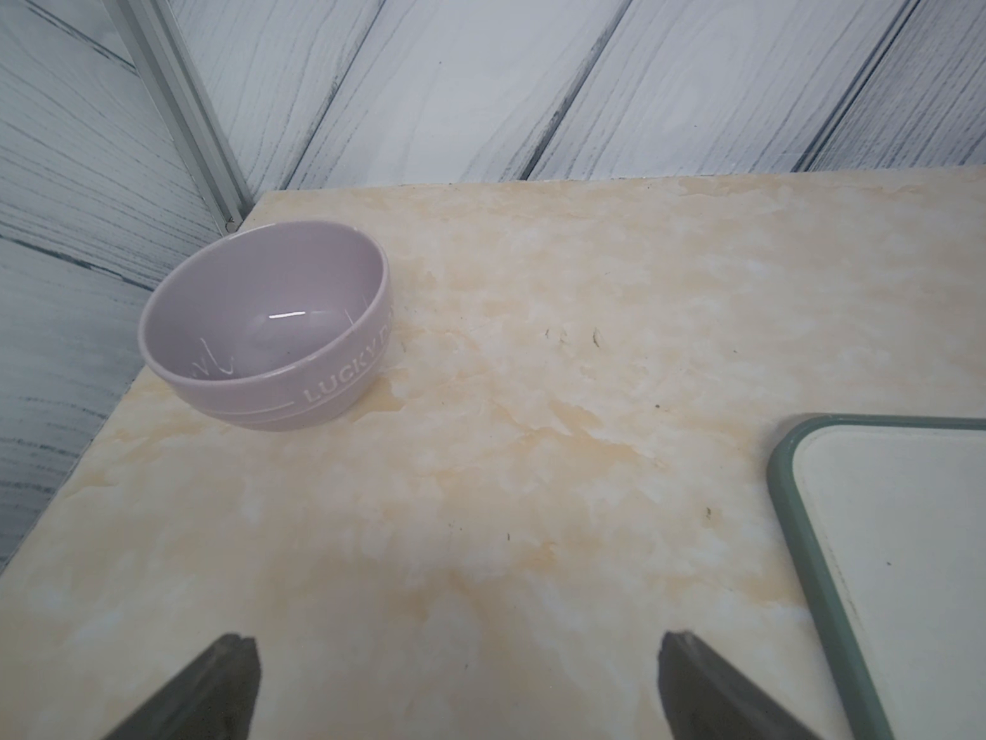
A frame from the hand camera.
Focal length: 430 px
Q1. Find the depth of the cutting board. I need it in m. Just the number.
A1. 0.175

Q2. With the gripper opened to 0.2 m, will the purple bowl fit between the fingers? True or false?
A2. true

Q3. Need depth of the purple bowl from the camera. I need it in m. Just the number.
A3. 0.245

